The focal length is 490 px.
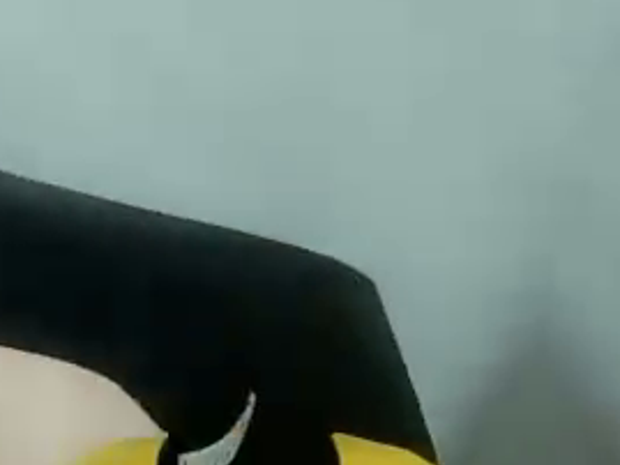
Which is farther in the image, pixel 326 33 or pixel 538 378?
pixel 538 378

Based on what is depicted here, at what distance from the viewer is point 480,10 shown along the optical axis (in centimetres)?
36.2

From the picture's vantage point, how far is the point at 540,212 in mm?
434

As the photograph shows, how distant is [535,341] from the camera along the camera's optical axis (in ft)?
1.626

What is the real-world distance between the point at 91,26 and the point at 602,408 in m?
0.747

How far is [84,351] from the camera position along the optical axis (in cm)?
21.9

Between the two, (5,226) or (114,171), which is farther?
(114,171)

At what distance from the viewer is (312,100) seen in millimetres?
393

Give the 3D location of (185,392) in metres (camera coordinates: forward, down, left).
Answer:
(0.217, 0.077, 0.058)

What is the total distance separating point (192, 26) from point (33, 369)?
11.58 inches

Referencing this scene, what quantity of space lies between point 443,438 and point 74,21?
1.988ft

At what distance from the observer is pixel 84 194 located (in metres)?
0.402

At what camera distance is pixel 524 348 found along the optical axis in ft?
1.637

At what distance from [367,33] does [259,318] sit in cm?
24.0

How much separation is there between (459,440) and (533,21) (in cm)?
48.1

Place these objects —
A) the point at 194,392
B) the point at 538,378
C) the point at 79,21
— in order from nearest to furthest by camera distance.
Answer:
the point at 194,392, the point at 79,21, the point at 538,378

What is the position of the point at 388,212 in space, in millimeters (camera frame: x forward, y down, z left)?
(432, -17, -70)

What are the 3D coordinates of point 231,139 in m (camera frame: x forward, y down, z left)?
(0.404, -0.079, 0.066)

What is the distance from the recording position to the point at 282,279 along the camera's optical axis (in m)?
0.366

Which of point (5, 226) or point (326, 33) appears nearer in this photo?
point (5, 226)

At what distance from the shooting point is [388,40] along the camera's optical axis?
37.4 centimetres

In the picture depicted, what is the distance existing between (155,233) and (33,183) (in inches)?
5.34

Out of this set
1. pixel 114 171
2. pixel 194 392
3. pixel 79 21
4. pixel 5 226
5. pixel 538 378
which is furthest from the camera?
pixel 538 378
